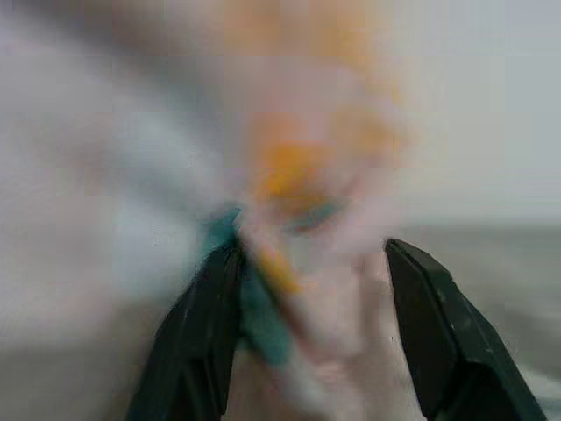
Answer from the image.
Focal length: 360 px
Quick one: depth of the spot at (184, 370)? 6.7 cm
In this picture, how far from the camera is the spot at (406, 357)? 9.6 cm
How far away does the spot at (194, 353) sit from the point where this was shot? 6.9 cm
How far are the spot at (212, 373) and the spot at (194, 353) from each other? 0.6 cm
What is the true 3D distance from the spot at (406, 357) to the spot at (221, 407)? 5.1 cm
Is the spot at (221, 407) at less than 3 cm from the camera? (yes/no) no
